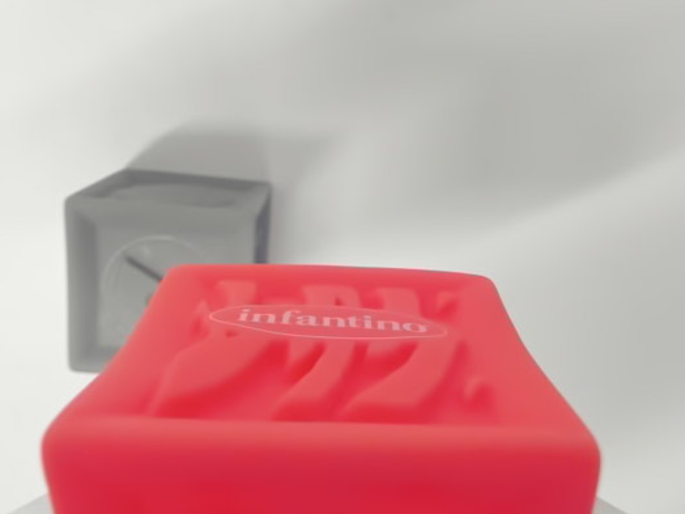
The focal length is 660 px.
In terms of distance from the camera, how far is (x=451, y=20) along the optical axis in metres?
0.225

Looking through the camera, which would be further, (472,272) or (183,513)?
(472,272)

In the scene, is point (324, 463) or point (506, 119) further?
point (506, 119)

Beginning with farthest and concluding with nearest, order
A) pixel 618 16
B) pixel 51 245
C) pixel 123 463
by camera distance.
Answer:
pixel 51 245, pixel 618 16, pixel 123 463

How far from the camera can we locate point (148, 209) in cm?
19.3

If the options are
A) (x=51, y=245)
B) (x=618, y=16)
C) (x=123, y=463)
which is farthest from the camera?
(x=51, y=245)

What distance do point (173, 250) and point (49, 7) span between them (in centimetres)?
9.9

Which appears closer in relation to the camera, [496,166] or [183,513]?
[183,513]

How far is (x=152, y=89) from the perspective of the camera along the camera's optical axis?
0.232 metres

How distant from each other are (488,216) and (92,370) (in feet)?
0.479

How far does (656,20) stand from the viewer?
225mm

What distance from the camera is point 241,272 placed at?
0.103 m

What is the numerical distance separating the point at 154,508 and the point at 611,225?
215 mm

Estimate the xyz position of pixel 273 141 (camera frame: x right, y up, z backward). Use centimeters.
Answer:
(-2.4, 4.1, -23.7)

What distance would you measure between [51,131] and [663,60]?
213 millimetres

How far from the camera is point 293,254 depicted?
0.248 m

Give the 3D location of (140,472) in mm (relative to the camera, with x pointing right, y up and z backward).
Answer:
(-20, -22, -67)

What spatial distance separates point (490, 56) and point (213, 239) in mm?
114

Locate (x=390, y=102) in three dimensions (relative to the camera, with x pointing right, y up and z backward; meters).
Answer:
(0.017, 0.054, -0.233)

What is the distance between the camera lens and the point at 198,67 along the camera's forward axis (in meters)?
0.230

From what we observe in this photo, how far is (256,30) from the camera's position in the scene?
227 mm

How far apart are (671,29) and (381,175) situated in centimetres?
10.8

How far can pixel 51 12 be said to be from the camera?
22.5 centimetres
